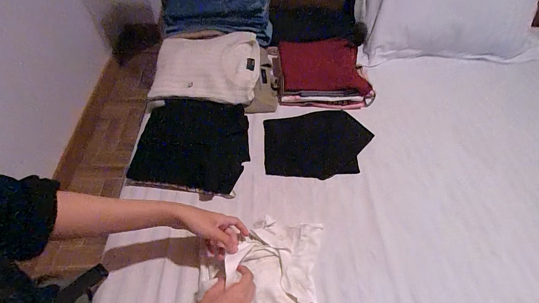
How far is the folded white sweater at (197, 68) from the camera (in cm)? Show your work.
Endpoints: (156, 64), (259, 68)
Actual span ≈ 28.8 cm
Apparent span = √((259 − 156)² + (68 − 64)²) = 103 px
Focal length ≈ 270 px
Depth = focal length × actual span / apparent span = 270 × 28.8 / 103 = 75.5 cm
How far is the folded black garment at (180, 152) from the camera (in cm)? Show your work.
Endpoints: (131, 159), (250, 159)
Actual span ≈ 28.2 cm
Apparent span = 250 − 131 = 119 px
Depth = focal length × actual span / apparent span = 270 × 28.2 / 119 = 64.0 cm
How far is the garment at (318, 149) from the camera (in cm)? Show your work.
Endpoints: (263, 138), (374, 136)
Actual span ≈ 27.2 cm
Apparent span = √((374 − 263)² + (138 − 136)²) = 111 px
Depth = focal length × actual span / apparent span = 270 × 27.2 / 111 = 66.2 cm
